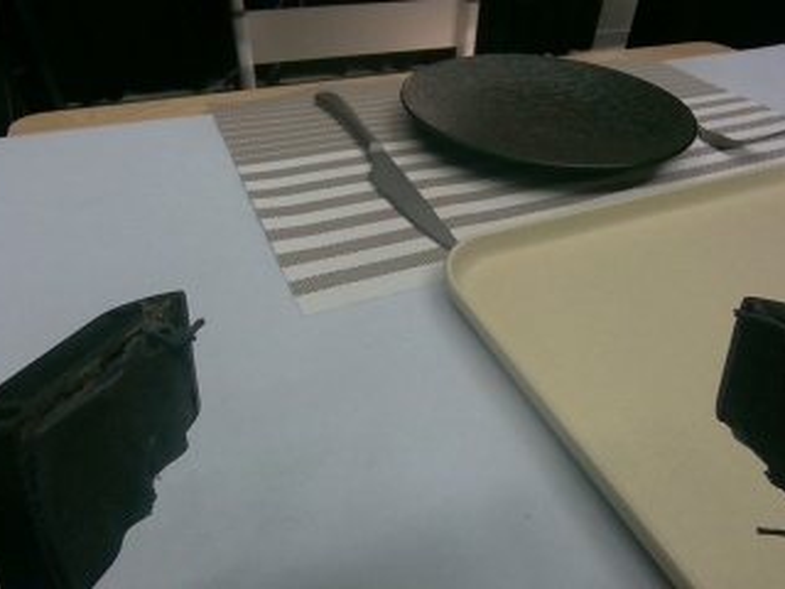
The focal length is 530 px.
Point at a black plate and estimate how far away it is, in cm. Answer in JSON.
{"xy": [550, 109], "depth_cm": 41.1}
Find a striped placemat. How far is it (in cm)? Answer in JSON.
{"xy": [329, 222], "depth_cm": 29.4}
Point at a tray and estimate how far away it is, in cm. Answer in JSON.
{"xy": [673, 320], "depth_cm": 24.0}
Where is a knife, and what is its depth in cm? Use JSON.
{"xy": [383, 173], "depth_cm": 33.4}
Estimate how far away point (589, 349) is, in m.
0.223
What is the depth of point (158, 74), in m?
1.947
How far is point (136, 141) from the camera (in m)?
0.362
